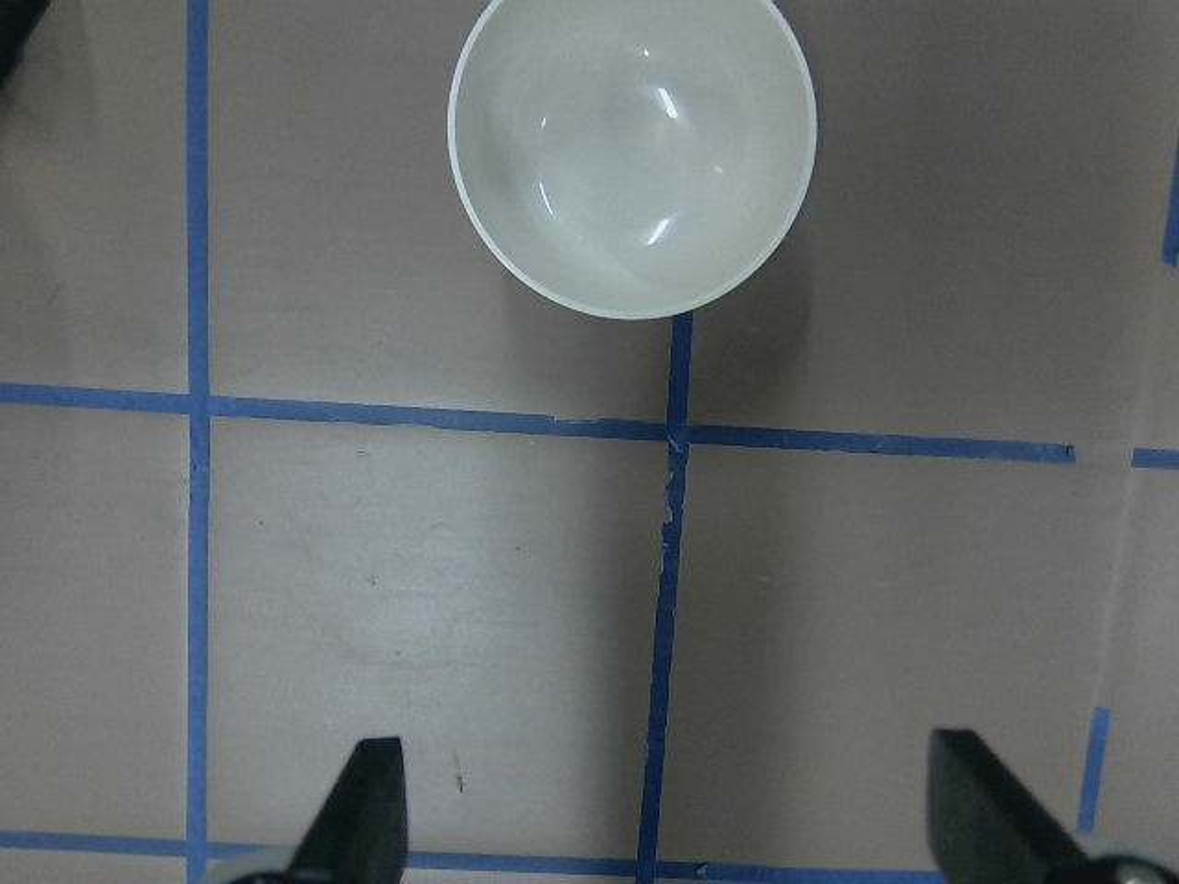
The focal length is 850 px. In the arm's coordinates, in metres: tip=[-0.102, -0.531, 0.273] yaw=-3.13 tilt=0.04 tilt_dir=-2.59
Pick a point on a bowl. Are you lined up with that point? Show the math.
Bowl: pixel (632, 137)
Spot straight below the gripper: (602, 508)
Error right in the image ≈ 0.018 m
Error up in the image ≈ 0.183 m
Image right, in the arm's axes = (cos(yaw), sin(yaw)) = (cos(-3.13), sin(-3.13)) = (-1.000, -0.012)
Image up, in the arm's axes = (-sin(yaw), cos(yaw)) = (0.012, -1.000)
Move = error right * image right + error up * image up = 0.018 * (-1.000, -0.012) + 0.183 * (0.012, -1.000) = (-0.016, -0.183) m
New position = tip + move = (-0.102, -0.531) + (-0.016, -0.183) = (-0.118, -0.714) m
Length of the move = sqrt((-0.016)^2 + (-0.183)^2) = 0.184 m
Lined up (within 0.02 m)? 0.184 >= 0.02, so no
